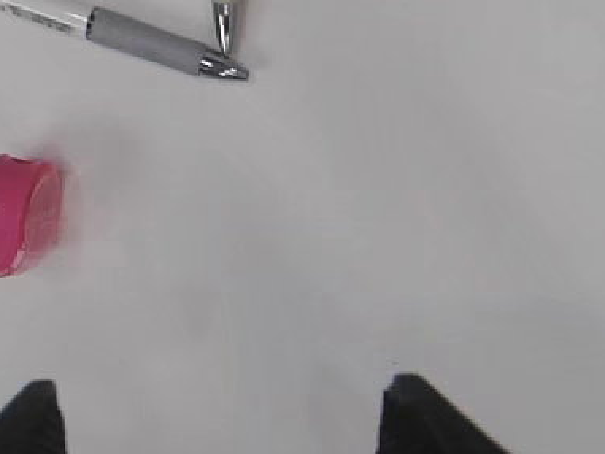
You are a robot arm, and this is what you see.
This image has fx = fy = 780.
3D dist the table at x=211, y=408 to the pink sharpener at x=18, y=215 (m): 0.106
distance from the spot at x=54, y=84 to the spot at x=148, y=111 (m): 0.035
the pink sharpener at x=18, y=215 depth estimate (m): 0.248
